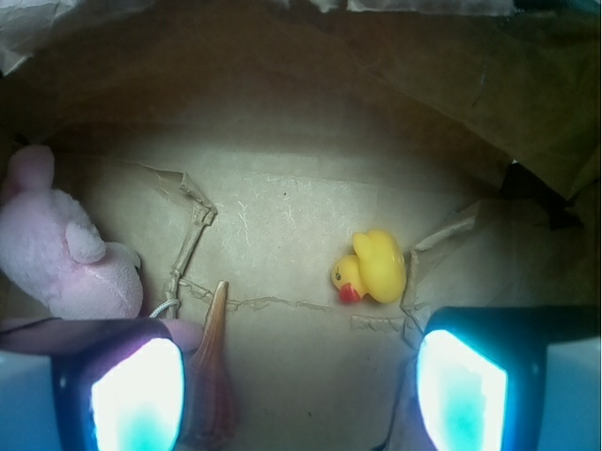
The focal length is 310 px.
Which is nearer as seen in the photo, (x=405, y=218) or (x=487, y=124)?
(x=487, y=124)

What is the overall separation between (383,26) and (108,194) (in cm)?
14.0

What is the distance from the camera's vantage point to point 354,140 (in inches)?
5.87

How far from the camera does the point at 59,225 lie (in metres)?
0.104

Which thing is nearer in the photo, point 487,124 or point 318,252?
point 487,124

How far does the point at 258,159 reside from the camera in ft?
0.504

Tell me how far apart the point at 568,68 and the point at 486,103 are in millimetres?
27

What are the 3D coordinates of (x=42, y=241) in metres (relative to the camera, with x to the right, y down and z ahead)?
(-0.084, 0.004, 0.101)

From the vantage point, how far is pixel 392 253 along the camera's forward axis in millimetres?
129

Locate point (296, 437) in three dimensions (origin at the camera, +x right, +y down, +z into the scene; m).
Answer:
(0.005, 0.093, 0.135)

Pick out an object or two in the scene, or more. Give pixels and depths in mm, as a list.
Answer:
- paper wall (489,113): 94 mm

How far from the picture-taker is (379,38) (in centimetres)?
9.6

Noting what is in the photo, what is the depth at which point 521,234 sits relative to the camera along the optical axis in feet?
0.454

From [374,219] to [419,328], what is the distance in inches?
2.16

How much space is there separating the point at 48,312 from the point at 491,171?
22.4 centimetres

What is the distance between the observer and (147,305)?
14.3 cm

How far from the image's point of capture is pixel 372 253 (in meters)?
0.128

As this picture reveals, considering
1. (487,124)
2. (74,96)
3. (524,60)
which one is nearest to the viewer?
(524,60)
